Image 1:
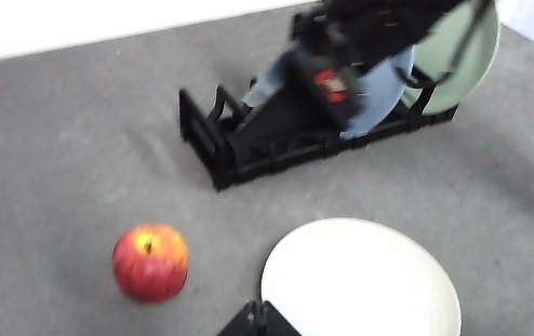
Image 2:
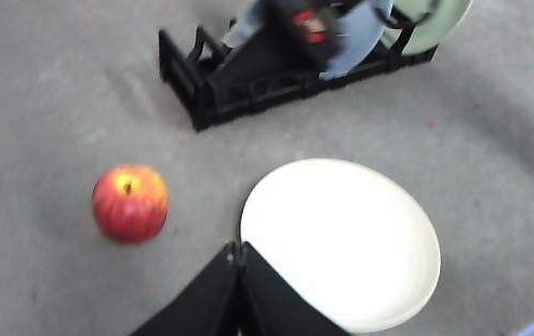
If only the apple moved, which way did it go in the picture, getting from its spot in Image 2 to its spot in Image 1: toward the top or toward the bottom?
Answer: toward the bottom
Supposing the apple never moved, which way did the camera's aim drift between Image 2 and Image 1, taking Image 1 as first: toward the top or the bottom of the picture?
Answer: the bottom
